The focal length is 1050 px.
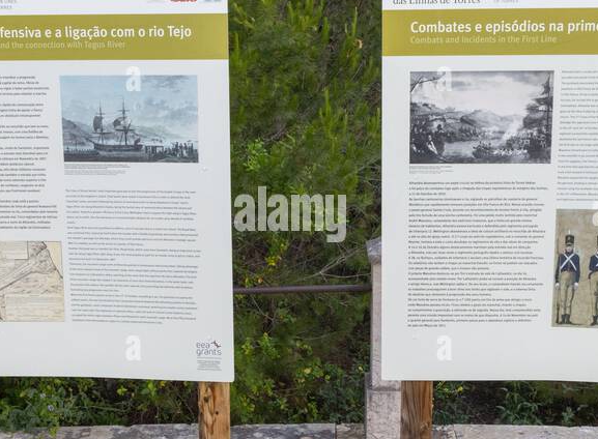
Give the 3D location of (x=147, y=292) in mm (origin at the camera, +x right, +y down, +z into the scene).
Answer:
(-578, 280, 4011)

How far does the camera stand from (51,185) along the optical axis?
3975 millimetres

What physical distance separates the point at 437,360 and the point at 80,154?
157cm

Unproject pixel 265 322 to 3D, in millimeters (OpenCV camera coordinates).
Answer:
(-196, 610, 6201)

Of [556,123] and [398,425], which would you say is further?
[398,425]

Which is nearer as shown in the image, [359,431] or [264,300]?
[359,431]

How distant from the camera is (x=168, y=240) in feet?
13.0

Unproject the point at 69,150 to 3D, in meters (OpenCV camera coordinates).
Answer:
(-0.86, -0.26, 3.96)

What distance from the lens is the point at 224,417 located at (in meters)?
4.17

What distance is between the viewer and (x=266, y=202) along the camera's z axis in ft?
18.7

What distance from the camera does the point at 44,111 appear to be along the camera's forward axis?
3.94 meters

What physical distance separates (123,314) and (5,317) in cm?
48

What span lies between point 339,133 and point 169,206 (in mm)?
2051

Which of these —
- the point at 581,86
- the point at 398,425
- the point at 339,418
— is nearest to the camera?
the point at 581,86

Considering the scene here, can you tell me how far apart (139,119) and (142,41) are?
283 millimetres

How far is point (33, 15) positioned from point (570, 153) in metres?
2.03

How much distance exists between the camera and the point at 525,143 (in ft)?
12.7

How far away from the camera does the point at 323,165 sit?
556cm

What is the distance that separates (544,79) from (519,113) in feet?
0.49

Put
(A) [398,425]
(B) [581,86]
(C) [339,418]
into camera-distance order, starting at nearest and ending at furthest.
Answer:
1. (B) [581,86]
2. (A) [398,425]
3. (C) [339,418]

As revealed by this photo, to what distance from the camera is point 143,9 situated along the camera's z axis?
3.87 m

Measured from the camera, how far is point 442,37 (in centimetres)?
386

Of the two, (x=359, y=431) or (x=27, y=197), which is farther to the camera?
(x=359, y=431)
